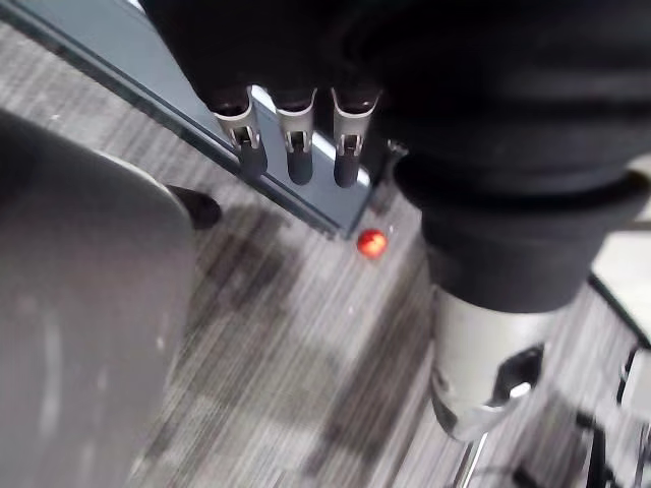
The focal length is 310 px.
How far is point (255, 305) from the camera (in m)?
0.600
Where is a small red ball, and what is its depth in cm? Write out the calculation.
Pixel: (371, 244)
Edge pixels: (362, 233), (382, 254)
Size in the image = √((382 − 362)² + (254 − 233)²) = 29 px
Real size ≈ 6.1 cm
Depth = focal length × real size ÷ size in the image = 310 × 6.1 ÷ 29 = 65.2 cm
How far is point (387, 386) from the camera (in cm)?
71.6
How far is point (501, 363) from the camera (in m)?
0.118
